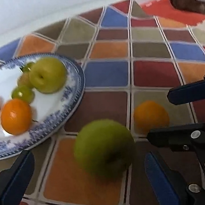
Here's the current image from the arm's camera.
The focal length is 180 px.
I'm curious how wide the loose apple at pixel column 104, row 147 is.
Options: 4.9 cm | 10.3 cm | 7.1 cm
4.9 cm
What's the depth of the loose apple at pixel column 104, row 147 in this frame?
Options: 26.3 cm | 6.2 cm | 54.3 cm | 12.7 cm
12.7 cm
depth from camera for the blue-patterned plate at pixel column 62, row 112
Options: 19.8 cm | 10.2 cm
19.8 cm
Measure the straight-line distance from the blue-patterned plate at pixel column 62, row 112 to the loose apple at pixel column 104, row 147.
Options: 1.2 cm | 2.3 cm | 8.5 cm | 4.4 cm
8.5 cm
